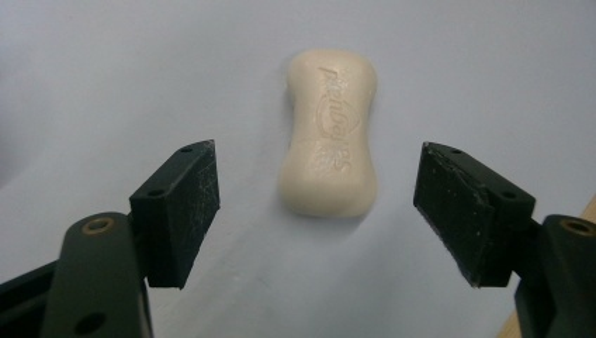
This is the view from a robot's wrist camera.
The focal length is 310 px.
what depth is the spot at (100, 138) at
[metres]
Estimated at 0.174 metres.
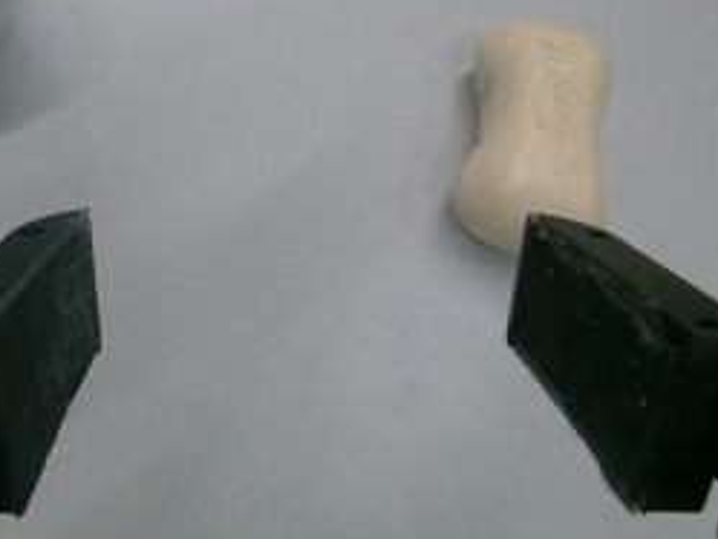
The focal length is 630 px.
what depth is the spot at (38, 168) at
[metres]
Estimated at 0.197 metres.
